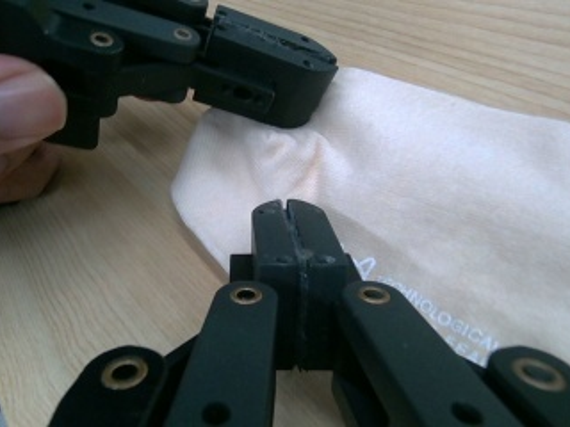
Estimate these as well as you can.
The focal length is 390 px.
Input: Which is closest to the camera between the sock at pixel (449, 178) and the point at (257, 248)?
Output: the point at (257, 248)
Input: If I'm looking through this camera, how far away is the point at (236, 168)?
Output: 13.3 cm
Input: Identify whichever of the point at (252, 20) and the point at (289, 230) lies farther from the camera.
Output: the point at (252, 20)
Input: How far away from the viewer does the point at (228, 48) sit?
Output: 10.8 cm
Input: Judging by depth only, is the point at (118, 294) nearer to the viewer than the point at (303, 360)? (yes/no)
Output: no
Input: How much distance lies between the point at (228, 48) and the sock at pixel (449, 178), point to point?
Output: 7.1 cm
